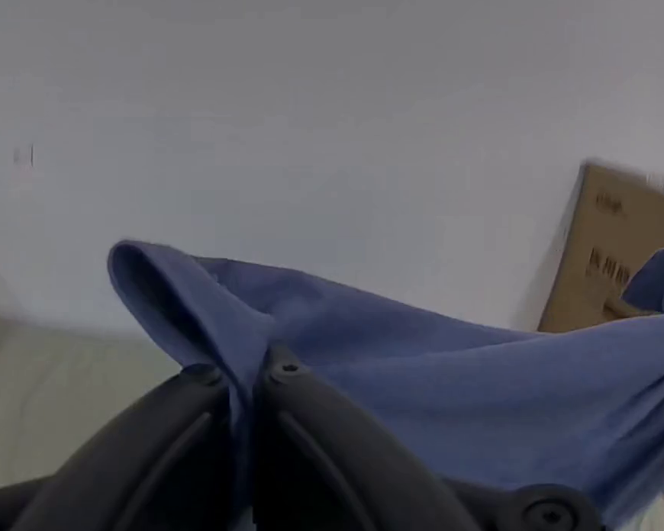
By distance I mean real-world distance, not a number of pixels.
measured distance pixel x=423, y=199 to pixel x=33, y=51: 85.5 cm
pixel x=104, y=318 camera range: 87.7 cm
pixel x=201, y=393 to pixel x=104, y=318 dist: 92.4 cm
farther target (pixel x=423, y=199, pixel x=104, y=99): Pixel x=423, y=199
